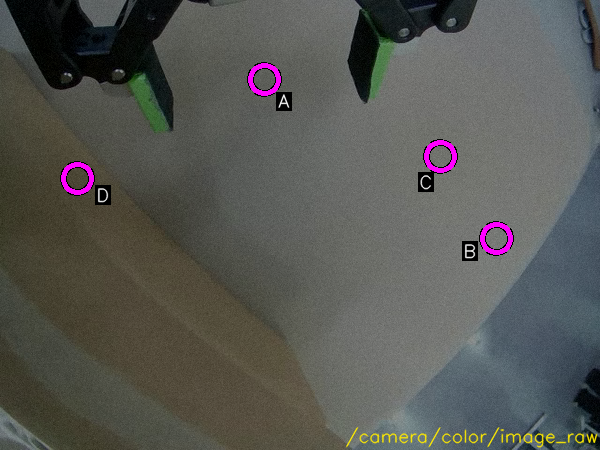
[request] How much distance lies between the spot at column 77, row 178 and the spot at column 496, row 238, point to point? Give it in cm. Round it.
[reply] Roughly 35 centimeters
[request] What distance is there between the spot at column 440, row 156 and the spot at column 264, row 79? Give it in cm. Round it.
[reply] Roughly 16 centimeters
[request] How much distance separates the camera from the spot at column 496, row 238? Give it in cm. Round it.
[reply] Roughly 30 centimeters
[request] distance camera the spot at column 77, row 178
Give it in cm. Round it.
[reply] Roughly 15 centimeters
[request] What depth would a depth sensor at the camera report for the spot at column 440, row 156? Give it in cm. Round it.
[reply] Roughly 27 centimeters
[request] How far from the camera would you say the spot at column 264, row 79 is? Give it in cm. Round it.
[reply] Roughly 23 centimeters
